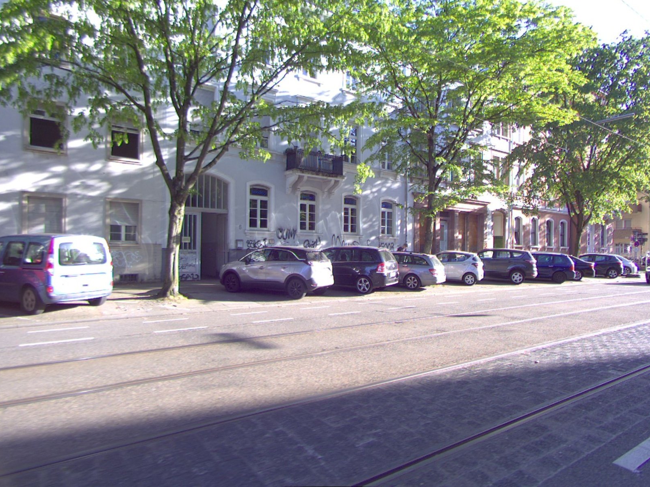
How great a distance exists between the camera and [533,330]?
748 centimetres

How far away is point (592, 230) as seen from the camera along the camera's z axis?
3600 cm

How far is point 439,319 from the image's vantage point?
874 centimetres

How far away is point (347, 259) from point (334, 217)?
6.54 metres

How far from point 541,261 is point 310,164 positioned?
13.6 m

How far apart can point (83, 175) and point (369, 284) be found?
36.1 feet

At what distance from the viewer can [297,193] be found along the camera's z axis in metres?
19.6

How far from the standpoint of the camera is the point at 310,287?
41.3ft

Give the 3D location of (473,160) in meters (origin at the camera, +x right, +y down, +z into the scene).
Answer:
(6.77, -3.65, 18.12)

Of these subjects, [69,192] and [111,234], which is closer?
[69,192]

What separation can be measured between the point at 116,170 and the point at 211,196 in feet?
16.4

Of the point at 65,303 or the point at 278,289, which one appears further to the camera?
the point at 278,289

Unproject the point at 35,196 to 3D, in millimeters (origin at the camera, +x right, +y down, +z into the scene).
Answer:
(-9949, -1557, 13931)

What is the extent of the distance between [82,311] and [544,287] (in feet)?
56.7

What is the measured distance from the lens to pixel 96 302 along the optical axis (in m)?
10.6

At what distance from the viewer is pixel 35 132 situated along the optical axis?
17.6 metres

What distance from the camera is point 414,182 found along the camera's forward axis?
2425 centimetres

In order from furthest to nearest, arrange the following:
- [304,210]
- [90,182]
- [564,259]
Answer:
[564,259], [304,210], [90,182]

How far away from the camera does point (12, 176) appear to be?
44.3 feet

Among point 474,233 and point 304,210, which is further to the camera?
point 474,233

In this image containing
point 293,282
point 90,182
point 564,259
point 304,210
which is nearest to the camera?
point 293,282

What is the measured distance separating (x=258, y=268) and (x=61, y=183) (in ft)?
25.2

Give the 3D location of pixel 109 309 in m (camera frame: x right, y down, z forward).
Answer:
(-5.42, 1.58, 10.14)
